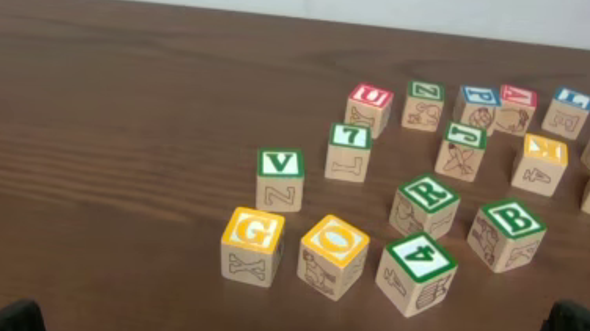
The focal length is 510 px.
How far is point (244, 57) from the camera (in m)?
0.52
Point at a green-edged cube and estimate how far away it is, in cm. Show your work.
Location: (416, 270)
Edge pixels: (389, 247), (442, 300)
Size in the image = sqrt((442 - 389)**2 + (300 - 247)**2) = 75 px
Physical size ~ 4.3 cm
Depth = focal length * physical size / size in the image = 510 * 4.3 / 75 = 29.2 cm
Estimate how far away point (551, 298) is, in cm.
30.0
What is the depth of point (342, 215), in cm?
34.4
